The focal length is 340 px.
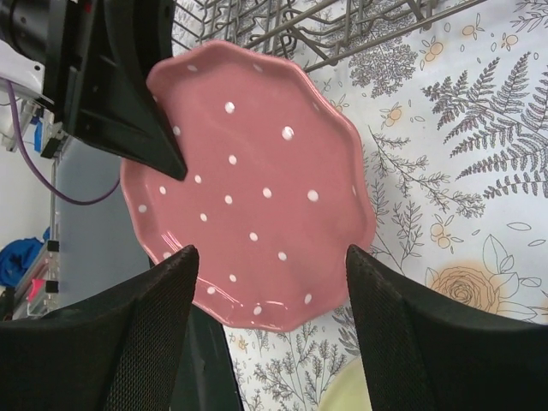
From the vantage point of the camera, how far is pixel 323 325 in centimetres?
29.1

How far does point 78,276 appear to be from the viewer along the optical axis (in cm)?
69.5

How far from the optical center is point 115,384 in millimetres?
73

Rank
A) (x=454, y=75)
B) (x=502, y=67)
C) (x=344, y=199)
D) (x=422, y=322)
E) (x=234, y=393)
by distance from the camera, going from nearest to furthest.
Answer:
1. (x=422, y=322)
2. (x=344, y=199)
3. (x=502, y=67)
4. (x=454, y=75)
5. (x=234, y=393)

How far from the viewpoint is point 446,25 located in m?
0.271

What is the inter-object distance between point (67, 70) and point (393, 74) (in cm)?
25.2

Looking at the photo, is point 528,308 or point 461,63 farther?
point 461,63

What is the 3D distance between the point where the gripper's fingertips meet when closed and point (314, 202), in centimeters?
6.7

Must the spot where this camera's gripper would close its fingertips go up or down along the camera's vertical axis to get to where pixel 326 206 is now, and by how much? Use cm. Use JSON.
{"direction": "up", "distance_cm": 2.1}

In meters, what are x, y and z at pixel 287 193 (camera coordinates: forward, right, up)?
(0.214, 0.008, 0.010)

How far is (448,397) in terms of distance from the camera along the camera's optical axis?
66 mm

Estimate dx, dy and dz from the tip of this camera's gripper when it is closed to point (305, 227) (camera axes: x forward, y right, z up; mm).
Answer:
(65, 21, 8)

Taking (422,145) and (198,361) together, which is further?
(198,361)

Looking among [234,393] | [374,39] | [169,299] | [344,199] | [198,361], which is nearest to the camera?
[169,299]

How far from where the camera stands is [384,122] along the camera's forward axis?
291 millimetres

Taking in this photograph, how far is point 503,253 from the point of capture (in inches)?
8.43

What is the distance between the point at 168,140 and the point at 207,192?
45 mm

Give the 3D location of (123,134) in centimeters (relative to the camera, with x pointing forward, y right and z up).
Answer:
(23.6, -10.6, 5.3)

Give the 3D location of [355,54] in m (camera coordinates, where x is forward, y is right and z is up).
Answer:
(0.327, 0.080, 0.151)

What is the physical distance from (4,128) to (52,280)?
2.765 feet

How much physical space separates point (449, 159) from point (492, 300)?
0.102 metres

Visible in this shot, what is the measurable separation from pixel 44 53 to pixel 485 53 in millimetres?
307

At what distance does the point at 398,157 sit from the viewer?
276 millimetres

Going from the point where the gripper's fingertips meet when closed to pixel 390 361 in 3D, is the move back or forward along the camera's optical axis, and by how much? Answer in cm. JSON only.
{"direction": "back", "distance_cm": 5.8}

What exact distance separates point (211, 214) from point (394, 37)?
22.6 cm

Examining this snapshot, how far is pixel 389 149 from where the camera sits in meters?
0.282
